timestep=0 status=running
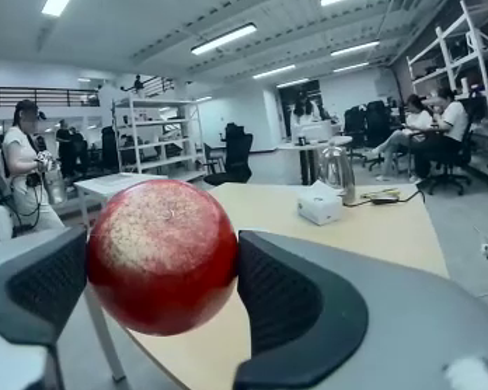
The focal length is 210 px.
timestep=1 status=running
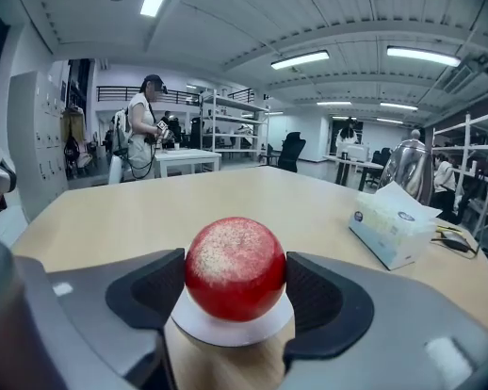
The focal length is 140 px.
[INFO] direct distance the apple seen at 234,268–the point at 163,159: 115 cm.
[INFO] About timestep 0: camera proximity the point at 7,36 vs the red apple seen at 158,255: The red apple seen at 158,255.
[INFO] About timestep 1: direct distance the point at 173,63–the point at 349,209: 387 cm.
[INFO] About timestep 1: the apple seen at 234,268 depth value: 7 cm.
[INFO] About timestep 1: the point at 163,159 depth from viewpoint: 99 cm.
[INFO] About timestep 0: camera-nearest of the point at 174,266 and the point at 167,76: The point at 174,266.
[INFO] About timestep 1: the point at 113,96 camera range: 436 cm.
